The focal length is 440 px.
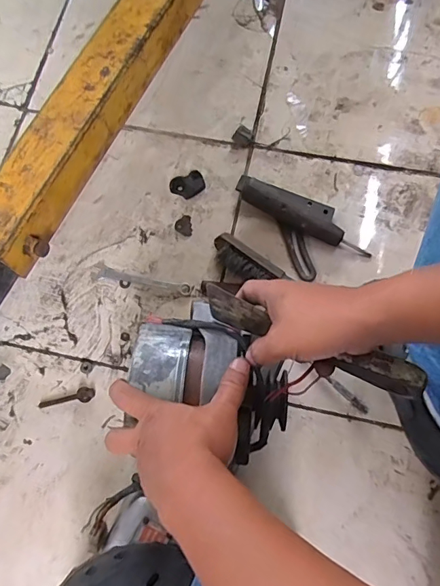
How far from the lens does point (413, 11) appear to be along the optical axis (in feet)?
2.64

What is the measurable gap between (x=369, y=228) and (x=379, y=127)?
0.19m

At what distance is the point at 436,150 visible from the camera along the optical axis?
725 mm

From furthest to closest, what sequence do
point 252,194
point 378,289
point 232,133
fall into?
1. point 232,133
2. point 252,194
3. point 378,289

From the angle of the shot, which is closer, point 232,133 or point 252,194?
point 252,194

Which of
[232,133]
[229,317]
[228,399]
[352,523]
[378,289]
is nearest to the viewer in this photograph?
[378,289]

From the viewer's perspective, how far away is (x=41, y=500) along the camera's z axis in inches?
23.24

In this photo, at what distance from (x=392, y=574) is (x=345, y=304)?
432 millimetres

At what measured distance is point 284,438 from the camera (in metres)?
0.61

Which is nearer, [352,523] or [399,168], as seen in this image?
[352,523]

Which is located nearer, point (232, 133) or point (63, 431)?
point (63, 431)

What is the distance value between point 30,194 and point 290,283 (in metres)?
0.35

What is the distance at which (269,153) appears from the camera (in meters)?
0.74

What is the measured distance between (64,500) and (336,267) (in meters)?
0.50

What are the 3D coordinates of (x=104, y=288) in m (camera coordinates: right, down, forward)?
(-0.176, -0.007, 0.673)

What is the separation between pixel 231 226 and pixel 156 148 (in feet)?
0.63

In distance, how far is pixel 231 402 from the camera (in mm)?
368

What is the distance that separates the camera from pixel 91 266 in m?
0.68

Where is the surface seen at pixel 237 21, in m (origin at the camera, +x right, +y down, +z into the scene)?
(0.033, -0.500, 0.813)

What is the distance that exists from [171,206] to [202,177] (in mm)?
71

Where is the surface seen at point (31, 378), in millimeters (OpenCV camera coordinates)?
(-271, 124, 637)

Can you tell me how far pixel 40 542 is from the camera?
57.4cm

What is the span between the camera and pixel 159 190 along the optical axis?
0.72 metres
